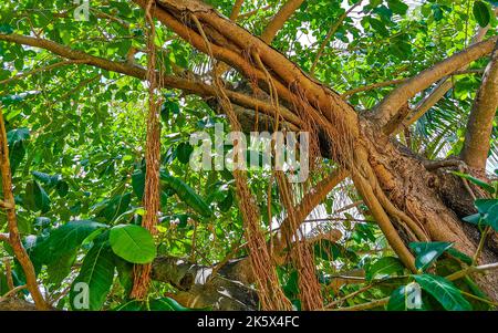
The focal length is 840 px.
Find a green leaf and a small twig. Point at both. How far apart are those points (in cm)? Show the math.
Green leaf: pixel (64, 240), depth ≈ 286.1 cm
Small twig: pixel (364, 305), depth ≈ 316.6 cm
Offset across the image ≈ 109.5 cm
Depth offset = 316.6 - 286.1 = 30.5 cm
Distance = sqrt(offset across the image^2 + depth offset^2) = sqrt(109.5^2 + 30.5^2) = 113.7 cm
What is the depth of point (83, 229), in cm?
288.6
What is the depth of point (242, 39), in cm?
382.5
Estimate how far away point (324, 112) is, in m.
3.956
